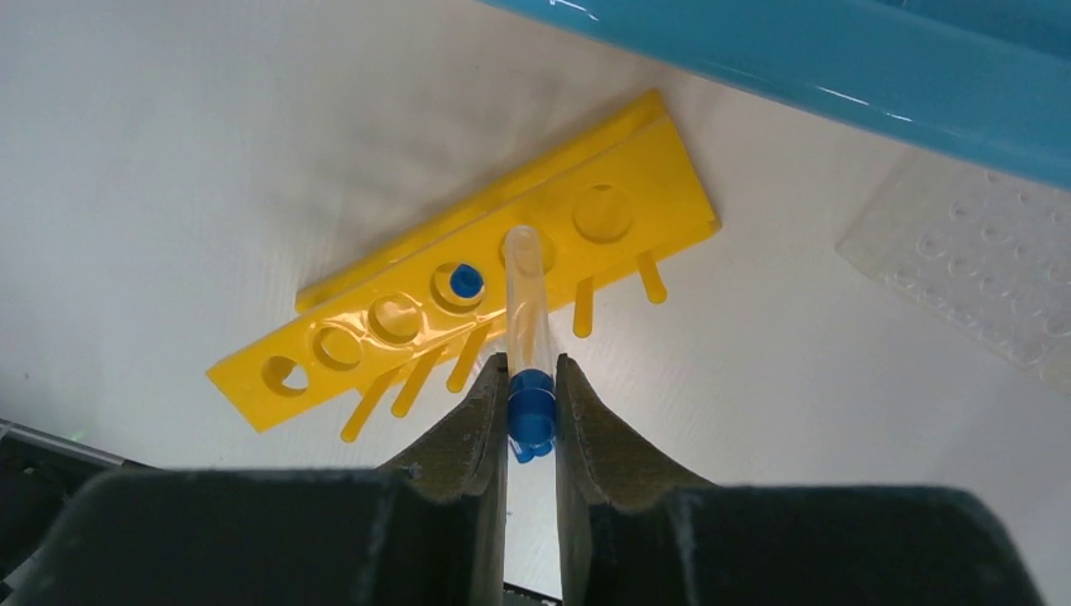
Q1. Judging sizes from this photo as if everything were the same distance away, would you overestimate or underestimate the size of the blue-capped tube relative to the blue lid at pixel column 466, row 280?
A1. overestimate

Q2. Moving straight at a fixed speed, which of the blue-capped tube or the blue lid would take the camera fewer seconds to touch?
A2. the blue-capped tube

